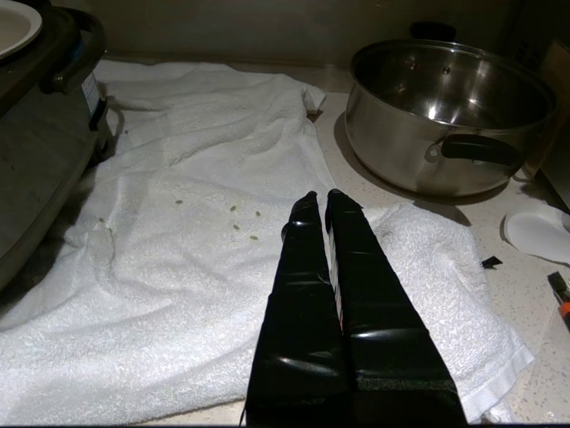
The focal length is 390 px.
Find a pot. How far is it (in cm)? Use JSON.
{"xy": [451, 108], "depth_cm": 57.7}
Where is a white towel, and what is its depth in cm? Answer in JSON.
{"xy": [118, 348], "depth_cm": 31.3}
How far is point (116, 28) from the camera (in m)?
0.638
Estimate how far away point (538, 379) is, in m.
0.325
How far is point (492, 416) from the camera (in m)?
0.290
